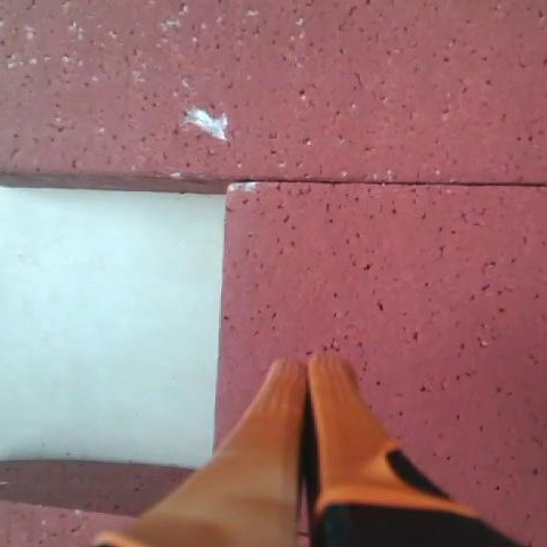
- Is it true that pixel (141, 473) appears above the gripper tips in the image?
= no
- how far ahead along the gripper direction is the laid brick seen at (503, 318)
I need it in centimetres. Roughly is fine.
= 6
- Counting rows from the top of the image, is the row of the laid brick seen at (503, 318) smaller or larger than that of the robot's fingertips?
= smaller
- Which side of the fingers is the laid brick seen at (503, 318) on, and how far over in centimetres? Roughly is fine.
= right 6
